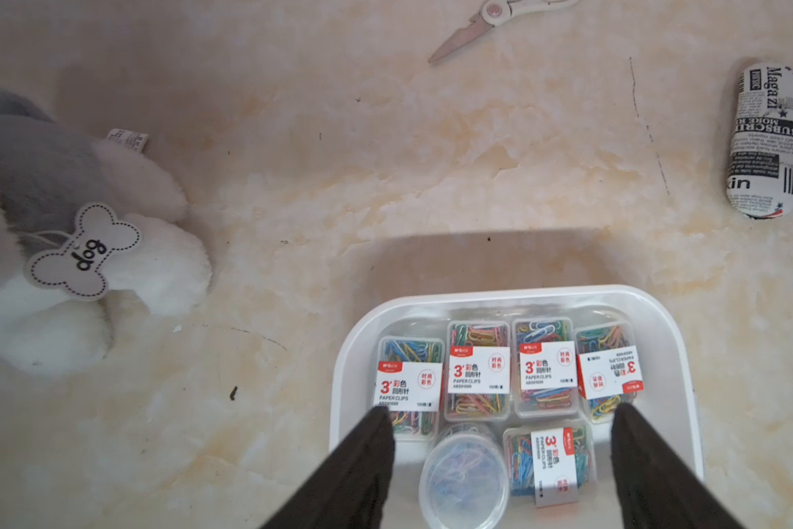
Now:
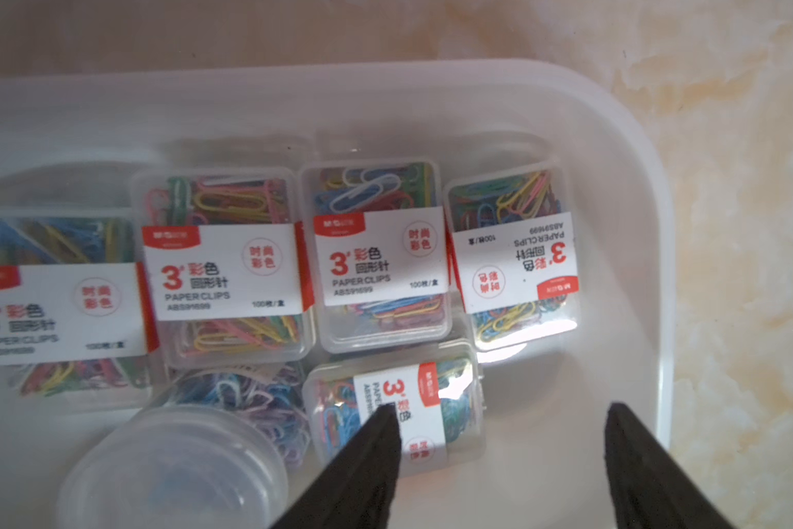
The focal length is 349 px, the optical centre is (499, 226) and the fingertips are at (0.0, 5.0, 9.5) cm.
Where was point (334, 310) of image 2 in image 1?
[523, 393]
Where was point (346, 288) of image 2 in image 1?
[531, 380]
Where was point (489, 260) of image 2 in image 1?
[597, 369]
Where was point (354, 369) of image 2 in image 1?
[529, 429]
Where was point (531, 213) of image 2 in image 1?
[615, 346]
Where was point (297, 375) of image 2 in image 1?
[497, 433]
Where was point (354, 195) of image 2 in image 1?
[534, 334]
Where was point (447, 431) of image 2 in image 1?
[577, 473]
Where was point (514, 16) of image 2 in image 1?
[597, 252]
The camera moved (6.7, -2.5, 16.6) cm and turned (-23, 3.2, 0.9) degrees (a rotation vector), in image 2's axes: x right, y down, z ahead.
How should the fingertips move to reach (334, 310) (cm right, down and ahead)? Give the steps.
Same point in image 1: (523, 393)
Lens distortion: small
Corrected for the turn = (523, 393) rotated by (23, -3.2, -0.9) degrees = (503, 241)
Disparity in x = 503 - 334 = 169 px
Pixels from centre = 503 - 499 = 4 px
Depth = (focal length × move right - pixels from centre × move ahead) / disparity = (349 × 6.7 - 4 × 16.6) / 169 = (2338.3 - 66.4) / 169 = 2271.9 / 169 = 13.4 cm
Right of the camera ≈ -6.4 cm
Down from the camera ≈ 3.0 cm
From the fingertips = (right, down, depth) - fingertips = (-6.4, 3.0, 13.4) - (0.0, 5.0, 9.5) = (-6.4, -2.0, 3.9) cm
Is that point where the fingertips would close? no
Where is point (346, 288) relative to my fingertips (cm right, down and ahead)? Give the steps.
Same point in image 1: (531, 380)
Lens distortion: small
Corrected for the turn = (531, 380) rotated by (23, -3.2, -0.9) degrees = (510, 230)
Disparity in x = 510 - 346 = 164 px
Pixels from centre = 510 - 499 = 11 px
Depth = (focal length × move right - pixels from centre × move ahead) / disparity = (349 × 6.7 - 11 × 16.6) / 164 = (2338.3 - 182.6) / 164 = 2155.7 / 164 = 13.1 cm
Right of the camera = (x - centre x) × depth / focal length = (346 - 499) × 13.1 / 349 = -5.7 cm
Down from the camera = (y - centre y) × depth / focal length = (288 - 226) × 13.1 / 349 = 2.3 cm
From the fingertips = (right, down, depth) - fingertips = (-5.7, 2.3, 13.1) - (0.0, 5.0, 9.5) = (-5.7, -2.7, 3.6) cm
Is that point where the fingertips would close? no
